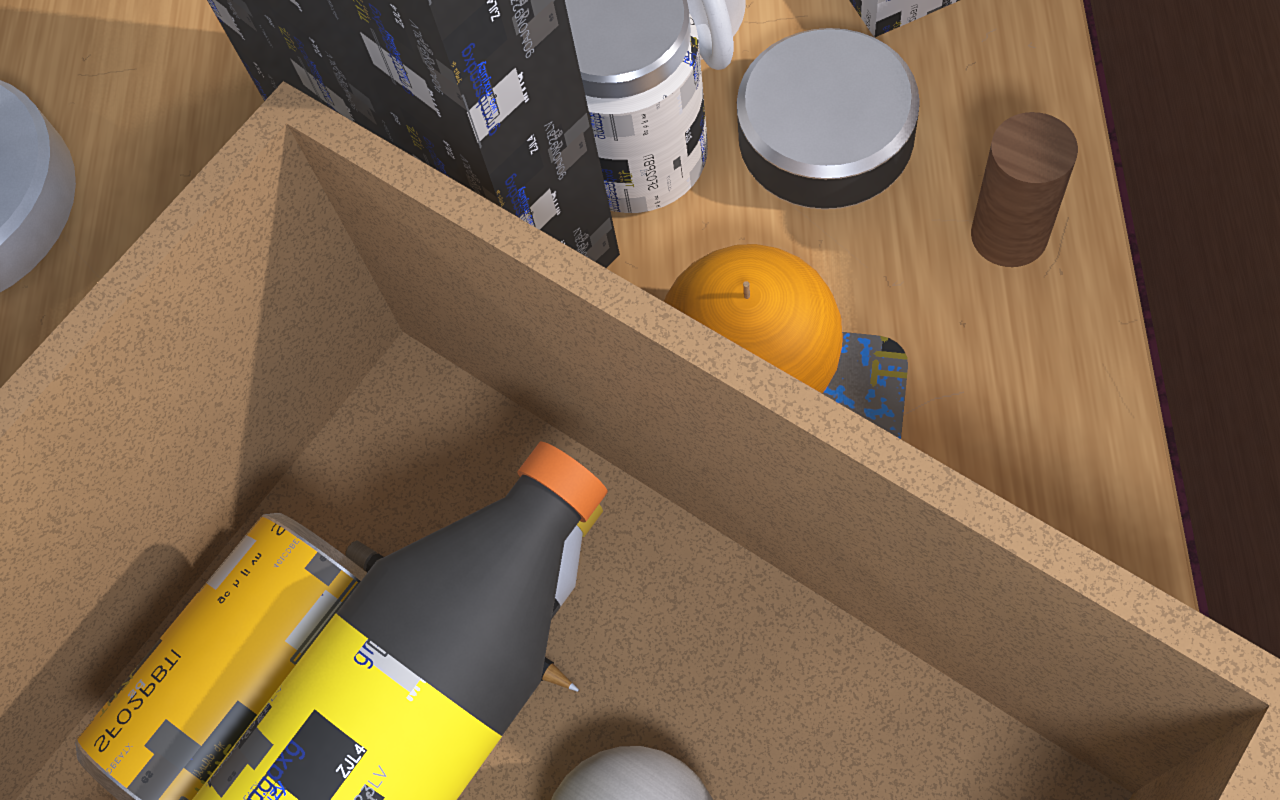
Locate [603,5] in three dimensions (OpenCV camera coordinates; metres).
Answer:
(-0.016, -0.168, 0.591)

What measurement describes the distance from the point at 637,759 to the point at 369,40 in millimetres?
282

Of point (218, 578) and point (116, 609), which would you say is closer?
point (218, 578)

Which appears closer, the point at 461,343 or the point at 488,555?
the point at 488,555

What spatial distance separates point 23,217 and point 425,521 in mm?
252

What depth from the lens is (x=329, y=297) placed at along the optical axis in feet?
1.916

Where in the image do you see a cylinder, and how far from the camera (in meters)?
(1023, 188), 0.581 meters

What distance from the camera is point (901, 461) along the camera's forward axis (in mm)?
426

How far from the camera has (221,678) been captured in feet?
1.574

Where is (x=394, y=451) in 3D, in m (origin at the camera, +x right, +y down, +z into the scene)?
(-0.111, 0.023, 0.627)

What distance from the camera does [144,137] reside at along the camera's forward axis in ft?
2.356

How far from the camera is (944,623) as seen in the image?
508 millimetres

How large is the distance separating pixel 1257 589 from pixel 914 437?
28.41 inches

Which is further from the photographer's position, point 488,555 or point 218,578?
point 218,578

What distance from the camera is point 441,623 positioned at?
0.440m

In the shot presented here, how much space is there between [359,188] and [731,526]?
0.204 meters

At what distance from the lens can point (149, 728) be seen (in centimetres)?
47.4

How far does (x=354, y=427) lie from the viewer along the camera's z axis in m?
0.634
